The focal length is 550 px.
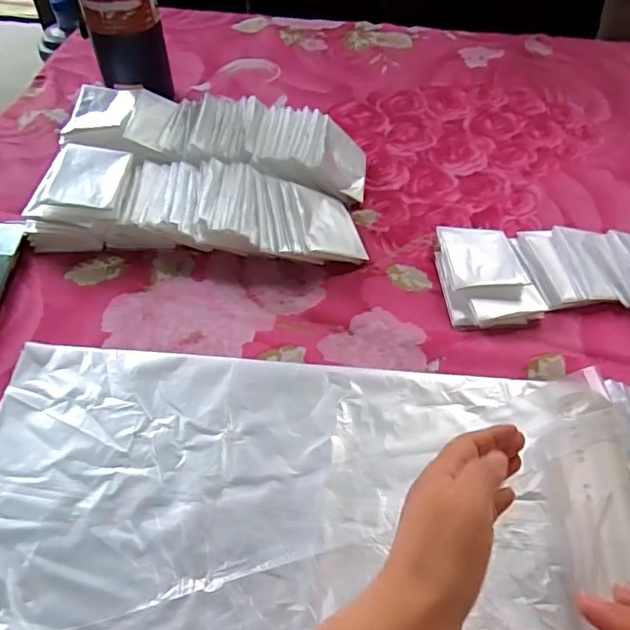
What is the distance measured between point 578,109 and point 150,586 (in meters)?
0.667

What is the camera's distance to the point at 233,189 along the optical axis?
0.499m

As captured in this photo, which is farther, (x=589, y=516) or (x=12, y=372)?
(x=12, y=372)

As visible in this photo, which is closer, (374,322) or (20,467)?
(20,467)

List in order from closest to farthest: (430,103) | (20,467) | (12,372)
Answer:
1. (20,467)
2. (12,372)
3. (430,103)

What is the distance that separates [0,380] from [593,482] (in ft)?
1.396

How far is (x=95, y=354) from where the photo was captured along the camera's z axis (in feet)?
1.433

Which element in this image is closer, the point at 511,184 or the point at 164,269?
the point at 164,269

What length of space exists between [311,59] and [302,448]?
522 millimetres

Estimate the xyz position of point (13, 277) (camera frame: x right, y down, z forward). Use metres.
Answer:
(-0.264, -0.033, 0.483)

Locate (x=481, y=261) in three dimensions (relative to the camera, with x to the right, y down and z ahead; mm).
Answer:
(146, -47, 486)

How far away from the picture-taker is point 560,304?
1.547 feet

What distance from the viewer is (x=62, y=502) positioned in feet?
1.203

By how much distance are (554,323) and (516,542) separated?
0.627 feet

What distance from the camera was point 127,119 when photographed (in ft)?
1.771

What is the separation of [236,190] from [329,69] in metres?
0.290

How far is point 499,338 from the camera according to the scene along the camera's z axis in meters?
0.456

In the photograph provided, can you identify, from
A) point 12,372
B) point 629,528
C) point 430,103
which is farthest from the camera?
point 430,103

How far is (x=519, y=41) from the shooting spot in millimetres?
747

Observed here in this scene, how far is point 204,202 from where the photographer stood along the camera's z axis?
1.613 feet

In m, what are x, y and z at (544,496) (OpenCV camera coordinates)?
(0.156, 0.124, 0.375)

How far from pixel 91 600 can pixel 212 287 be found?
25.0 centimetres

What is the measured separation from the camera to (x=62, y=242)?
0.501 metres
